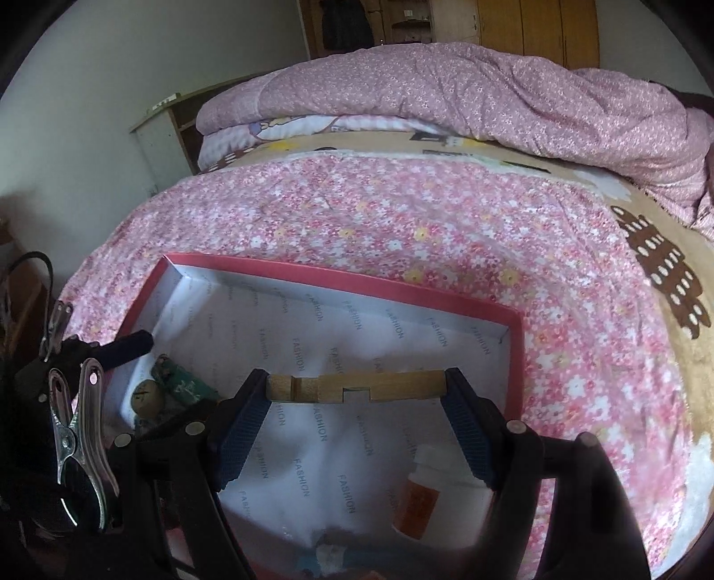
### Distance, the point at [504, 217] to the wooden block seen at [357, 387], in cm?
Estimated: 24.7cm.

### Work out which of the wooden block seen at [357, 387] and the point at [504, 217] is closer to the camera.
the wooden block seen at [357, 387]

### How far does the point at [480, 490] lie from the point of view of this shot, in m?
The point at [480, 490] sits about 0.080m away.

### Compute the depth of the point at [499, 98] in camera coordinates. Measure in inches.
Close to 14.8in.

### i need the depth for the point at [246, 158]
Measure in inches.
It's roughly 21.2in from the lens.

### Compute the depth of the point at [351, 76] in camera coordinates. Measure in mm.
Depth: 467mm.

